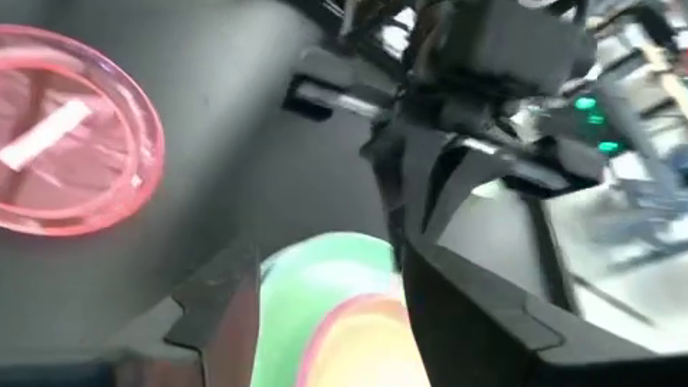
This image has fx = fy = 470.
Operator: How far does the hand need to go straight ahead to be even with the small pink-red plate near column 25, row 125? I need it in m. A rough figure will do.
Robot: about 0.19 metres
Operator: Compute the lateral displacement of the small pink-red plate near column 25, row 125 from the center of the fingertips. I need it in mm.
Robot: left by 176 millimetres
